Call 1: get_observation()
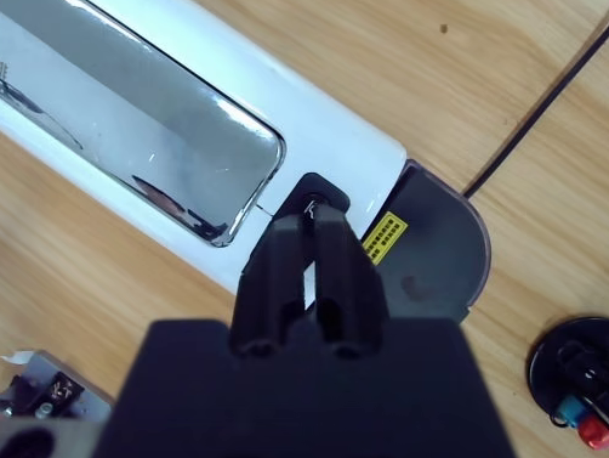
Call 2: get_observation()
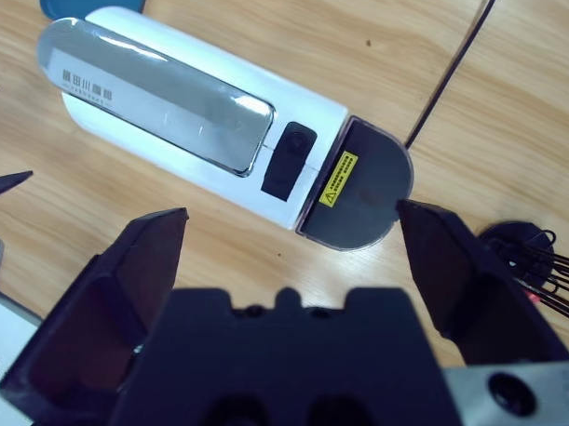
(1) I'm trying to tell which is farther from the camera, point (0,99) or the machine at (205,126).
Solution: point (0,99)
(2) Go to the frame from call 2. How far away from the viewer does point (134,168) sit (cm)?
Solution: 42.9
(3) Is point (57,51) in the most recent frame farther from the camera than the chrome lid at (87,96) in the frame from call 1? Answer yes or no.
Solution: Yes.
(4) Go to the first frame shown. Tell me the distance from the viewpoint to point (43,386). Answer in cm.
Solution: 38.8
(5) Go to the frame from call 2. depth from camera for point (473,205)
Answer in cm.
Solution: 37.0
